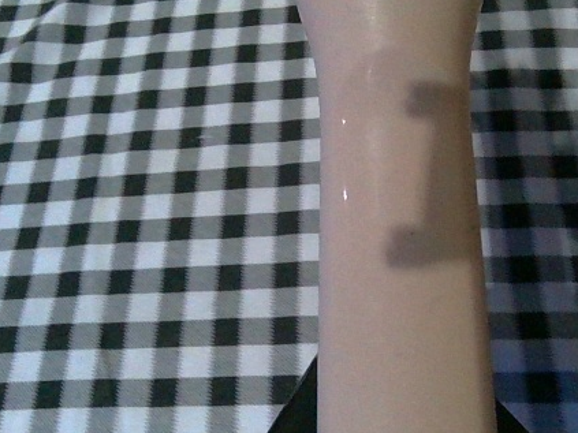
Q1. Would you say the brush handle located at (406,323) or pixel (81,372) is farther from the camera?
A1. Pixel (81,372).

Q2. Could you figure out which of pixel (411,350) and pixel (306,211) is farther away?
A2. It would be pixel (306,211).

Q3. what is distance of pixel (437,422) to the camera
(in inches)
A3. Close to 2.5 inches.

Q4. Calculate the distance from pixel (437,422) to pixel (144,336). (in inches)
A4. About 5.3 inches apart.

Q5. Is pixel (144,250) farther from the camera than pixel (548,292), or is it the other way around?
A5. Pixel (144,250).

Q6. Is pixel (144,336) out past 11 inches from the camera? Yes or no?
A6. No

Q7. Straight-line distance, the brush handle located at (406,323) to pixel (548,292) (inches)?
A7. It comes to 4.7 inches.

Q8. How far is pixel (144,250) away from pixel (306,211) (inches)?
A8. I get 2.3 inches.

